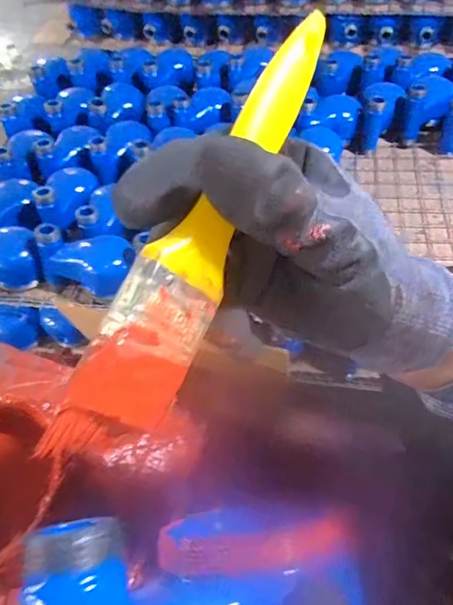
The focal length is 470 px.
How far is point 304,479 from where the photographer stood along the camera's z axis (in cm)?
72.7

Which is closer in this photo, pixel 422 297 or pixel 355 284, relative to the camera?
pixel 355 284

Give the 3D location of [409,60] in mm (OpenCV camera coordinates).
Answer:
(346, -456, 902)

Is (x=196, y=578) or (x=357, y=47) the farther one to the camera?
(x=357, y=47)

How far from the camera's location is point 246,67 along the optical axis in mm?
910

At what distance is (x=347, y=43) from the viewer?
1029mm

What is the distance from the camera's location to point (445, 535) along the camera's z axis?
2.191 ft

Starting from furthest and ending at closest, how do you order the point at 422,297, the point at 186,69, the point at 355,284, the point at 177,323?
the point at 186,69 > the point at 422,297 > the point at 355,284 > the point at 177,323

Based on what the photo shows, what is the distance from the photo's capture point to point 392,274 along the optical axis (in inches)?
7.42

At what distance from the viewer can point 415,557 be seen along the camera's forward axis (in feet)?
2.162

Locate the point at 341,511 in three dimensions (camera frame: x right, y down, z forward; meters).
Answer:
(0.174, 0.314, 0.700)

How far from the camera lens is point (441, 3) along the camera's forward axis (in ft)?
3.087

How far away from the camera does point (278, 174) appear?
14.9 centimetres

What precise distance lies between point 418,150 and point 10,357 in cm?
75.4

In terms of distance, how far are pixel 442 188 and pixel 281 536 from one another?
2.510 feet

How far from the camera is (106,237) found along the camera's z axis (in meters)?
0.697

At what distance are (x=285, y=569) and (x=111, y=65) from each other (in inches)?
37.04

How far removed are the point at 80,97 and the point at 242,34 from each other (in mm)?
407

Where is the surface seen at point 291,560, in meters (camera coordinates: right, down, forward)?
(0.026, 0.104, 0.187)

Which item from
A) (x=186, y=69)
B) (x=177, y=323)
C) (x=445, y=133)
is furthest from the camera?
(x=186, y=69)

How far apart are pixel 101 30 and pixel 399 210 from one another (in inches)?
31.59

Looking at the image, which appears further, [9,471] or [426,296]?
[9,471]

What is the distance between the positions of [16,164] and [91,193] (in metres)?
0.153
